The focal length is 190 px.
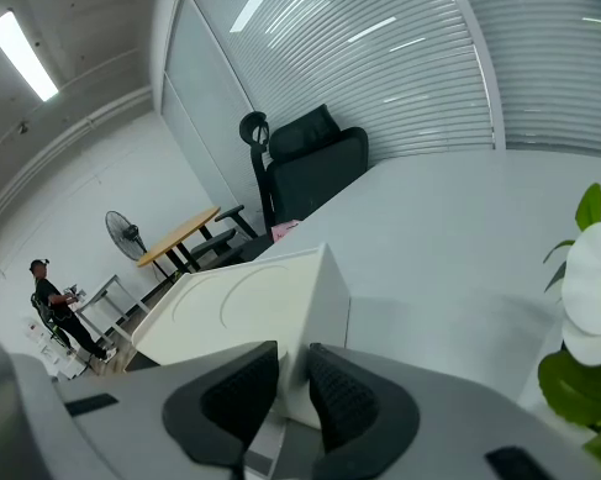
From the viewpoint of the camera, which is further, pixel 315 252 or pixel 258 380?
pixel 315 252

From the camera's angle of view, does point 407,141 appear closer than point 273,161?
Yes

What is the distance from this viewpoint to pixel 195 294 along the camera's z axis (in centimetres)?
21.8

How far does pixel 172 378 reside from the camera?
0.055 metres

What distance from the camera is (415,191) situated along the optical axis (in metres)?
0.360

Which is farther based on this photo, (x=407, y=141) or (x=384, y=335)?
(x=407, y=141)

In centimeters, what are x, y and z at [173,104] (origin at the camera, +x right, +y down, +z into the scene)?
(-144.7, -161.0, 164.8)

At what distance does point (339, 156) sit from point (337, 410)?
754mm

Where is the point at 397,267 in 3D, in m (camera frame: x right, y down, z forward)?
(0.122, 0.033, 0.219)

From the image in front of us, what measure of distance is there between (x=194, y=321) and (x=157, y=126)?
10.995 ft

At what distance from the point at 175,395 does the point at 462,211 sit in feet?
1.231

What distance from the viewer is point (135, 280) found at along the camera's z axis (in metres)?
2.206

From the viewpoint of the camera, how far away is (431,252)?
212 mm

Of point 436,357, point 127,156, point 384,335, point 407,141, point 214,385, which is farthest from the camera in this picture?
point 127,156

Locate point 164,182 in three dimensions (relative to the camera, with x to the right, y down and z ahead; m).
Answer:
(-1.997, -0.891, 2.339)

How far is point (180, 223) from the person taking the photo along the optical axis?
8.353 feet

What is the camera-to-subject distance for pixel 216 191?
7.518 feet

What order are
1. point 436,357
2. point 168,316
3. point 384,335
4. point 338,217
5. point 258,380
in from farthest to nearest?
point 338,217 → point 168,316 → point 384,335 → point 436,357 → point 258,380

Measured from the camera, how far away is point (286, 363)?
0.324 feet

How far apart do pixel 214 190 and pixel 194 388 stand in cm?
264.7

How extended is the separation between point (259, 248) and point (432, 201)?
36.99 inches

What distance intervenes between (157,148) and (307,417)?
333.7 centimetres

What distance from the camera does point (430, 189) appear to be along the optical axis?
344mm
